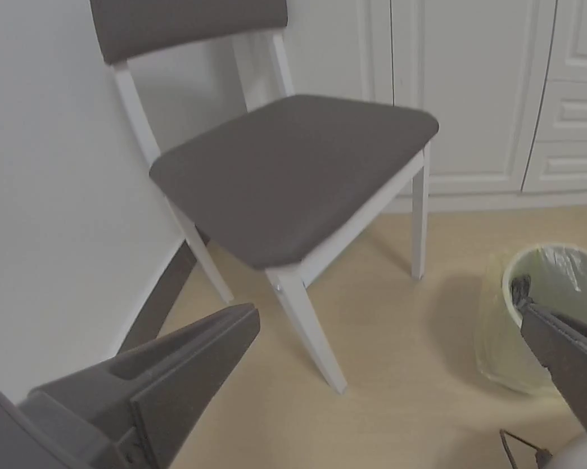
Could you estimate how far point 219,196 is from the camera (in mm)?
365

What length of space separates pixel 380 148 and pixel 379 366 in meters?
0.455

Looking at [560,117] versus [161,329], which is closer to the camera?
[560,117]

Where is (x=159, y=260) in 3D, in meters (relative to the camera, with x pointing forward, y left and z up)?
(0.803, 0.360, -0.079)

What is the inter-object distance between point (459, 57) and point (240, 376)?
87.7 cm

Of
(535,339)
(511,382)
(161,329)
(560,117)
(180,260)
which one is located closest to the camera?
(535,339)

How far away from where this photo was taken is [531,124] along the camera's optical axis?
1.796ft

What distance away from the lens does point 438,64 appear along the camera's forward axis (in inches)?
20.90

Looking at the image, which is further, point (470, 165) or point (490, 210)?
point (490, 210)

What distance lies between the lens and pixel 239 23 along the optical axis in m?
0.482

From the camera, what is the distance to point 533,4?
351 millimetres

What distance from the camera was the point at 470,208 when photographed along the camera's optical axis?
2.648ft

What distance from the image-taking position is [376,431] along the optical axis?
49.7 cm

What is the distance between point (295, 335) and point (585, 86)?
0.967m

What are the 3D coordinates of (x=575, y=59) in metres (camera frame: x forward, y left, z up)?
(0.387, -0.658, 0.403)

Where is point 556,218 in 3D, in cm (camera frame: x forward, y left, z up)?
(67.4, -81.4, 0.7)

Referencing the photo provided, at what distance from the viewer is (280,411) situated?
57.5 centimetres

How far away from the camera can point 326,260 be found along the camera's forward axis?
356 millimetres

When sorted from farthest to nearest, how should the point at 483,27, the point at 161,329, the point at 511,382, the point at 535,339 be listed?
the point at 161,329 > the point at 483,27 > the point at 511,382 > the point at 535,339

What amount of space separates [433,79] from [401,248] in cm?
47.1

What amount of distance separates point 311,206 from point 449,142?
56.4 cm

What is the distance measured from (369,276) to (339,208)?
49.3 centimetres
